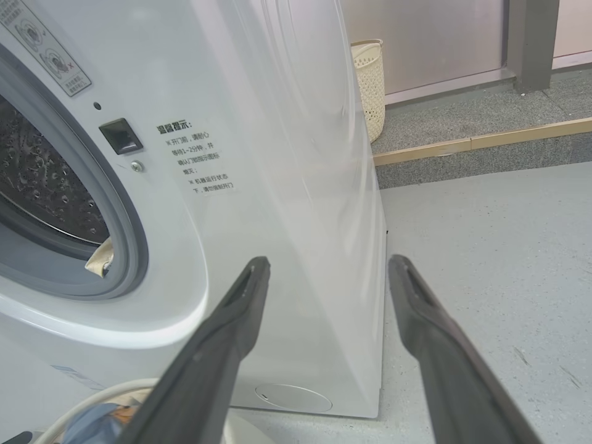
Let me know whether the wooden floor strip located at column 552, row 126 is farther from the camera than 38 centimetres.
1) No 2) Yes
2) Yes
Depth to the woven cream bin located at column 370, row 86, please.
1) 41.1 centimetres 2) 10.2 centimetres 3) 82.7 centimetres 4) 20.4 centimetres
3) 82.7 centimetres
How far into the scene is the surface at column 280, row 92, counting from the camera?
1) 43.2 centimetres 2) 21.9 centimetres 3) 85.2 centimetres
2) 21.9 centimetres
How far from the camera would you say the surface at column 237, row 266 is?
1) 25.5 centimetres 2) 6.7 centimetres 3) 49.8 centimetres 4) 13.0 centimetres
1) 25.5 centimetres
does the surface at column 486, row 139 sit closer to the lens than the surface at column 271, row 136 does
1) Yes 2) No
2) No
